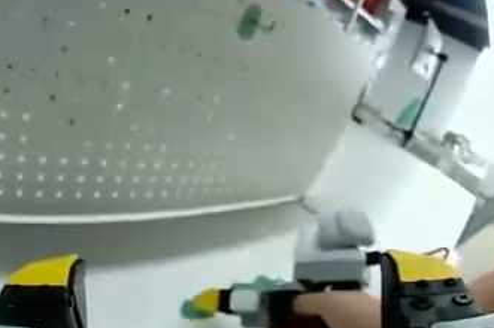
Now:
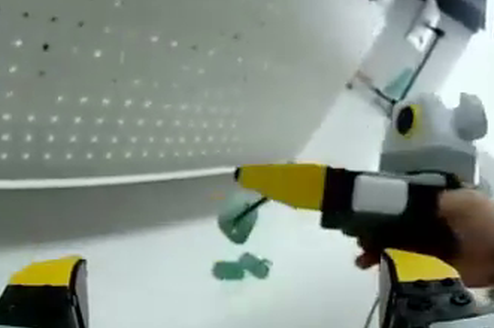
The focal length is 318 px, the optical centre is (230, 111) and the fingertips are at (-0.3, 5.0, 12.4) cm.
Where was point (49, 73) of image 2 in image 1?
[78, 122]
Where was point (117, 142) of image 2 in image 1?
[139, 182]
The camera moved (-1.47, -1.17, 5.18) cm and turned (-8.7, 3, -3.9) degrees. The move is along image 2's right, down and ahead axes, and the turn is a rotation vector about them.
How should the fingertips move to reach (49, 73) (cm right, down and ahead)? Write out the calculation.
In image 1: (78, 122)
Lens distortion: too large to triangulate
Depth by eye ≈ 25.5 cm
Right of the camera ≈ -16.4 cm
Down from the camera ≈ -3.4 cm
From the fingertips = (right, down, depth) - fingertips = (-16.4, -3.4, 25.5) - (-0.3, 5.0, 12.4) = (-16.1, -8.4, 13.1) cm
Between the fingers? no
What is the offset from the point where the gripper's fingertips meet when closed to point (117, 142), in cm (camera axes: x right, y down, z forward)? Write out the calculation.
In image 1: (139, 182)
Lens distortion: too large to triangulate
Depth by eye ≈ 35.8 cm
Right of the camera ≈ -13.3 cm
Down from the camera ≈ 3.7 cm
From the fingertips = (right, down, depth) - fingertips = (-13.3, 3.7, 35.8) - (-0.3, 5.0, 12.4) = (-13.0, -1.3, 23.4) cm
Between the fingers? no
